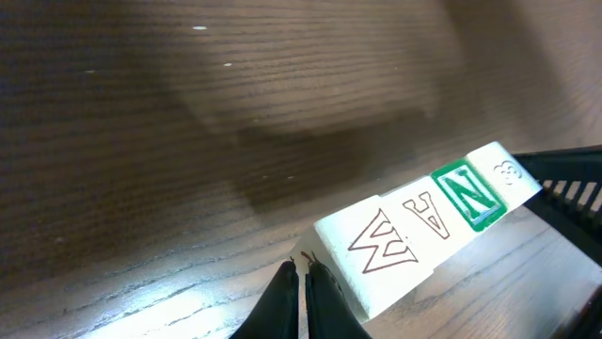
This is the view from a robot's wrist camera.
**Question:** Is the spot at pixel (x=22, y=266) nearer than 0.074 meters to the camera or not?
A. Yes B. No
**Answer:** B.

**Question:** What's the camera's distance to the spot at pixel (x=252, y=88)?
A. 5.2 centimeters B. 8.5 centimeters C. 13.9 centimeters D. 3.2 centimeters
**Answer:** C.

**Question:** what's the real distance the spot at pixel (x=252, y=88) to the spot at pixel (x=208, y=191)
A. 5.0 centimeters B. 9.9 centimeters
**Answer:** A.

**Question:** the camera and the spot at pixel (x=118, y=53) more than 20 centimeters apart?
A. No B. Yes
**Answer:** A.

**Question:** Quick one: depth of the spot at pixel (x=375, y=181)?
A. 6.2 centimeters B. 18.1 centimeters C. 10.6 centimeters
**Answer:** B.

